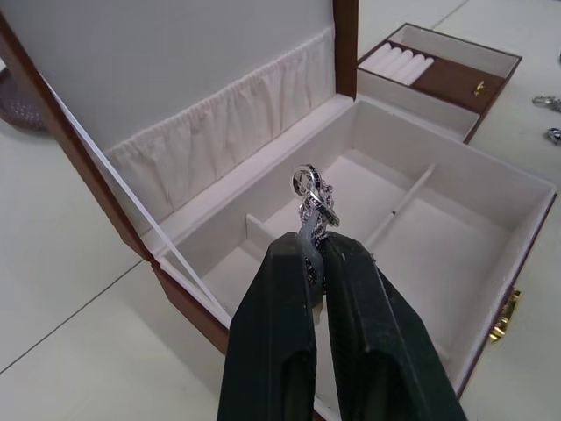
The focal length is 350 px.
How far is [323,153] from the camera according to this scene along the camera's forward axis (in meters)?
0.30

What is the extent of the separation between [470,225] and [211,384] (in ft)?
0.77

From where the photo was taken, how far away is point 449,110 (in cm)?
35.6

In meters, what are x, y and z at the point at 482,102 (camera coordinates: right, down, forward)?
(0.210, -0.112, 0.357)

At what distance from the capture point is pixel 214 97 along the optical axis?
0.22 meters

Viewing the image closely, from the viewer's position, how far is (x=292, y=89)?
274mm

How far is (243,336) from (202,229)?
16.5cm

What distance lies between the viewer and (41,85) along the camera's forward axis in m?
0.13

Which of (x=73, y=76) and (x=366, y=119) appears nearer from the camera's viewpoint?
(x=73, y=76)

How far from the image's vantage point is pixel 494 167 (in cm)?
25.7

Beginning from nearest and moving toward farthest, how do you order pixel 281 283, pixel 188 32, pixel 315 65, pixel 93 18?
pixel 281 283, pixel 93 18, pixel 188 32, pixel 315 65

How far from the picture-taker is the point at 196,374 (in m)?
0.22

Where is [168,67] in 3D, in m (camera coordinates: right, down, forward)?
(-0.061, -0.076, 0.185)

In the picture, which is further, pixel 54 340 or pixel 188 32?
pixel 54 340

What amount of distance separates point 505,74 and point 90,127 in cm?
46.4

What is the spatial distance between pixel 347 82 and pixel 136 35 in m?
0.20

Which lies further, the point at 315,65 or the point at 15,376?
the point at 315,65

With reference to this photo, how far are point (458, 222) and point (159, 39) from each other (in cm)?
25.6

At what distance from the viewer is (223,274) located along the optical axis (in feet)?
0.82

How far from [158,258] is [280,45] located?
6.69 inches

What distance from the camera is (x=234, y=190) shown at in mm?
239

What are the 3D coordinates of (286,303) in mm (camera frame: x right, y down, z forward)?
(1, 18, 65)

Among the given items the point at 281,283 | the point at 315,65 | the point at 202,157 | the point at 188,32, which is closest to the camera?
the point at 281,283
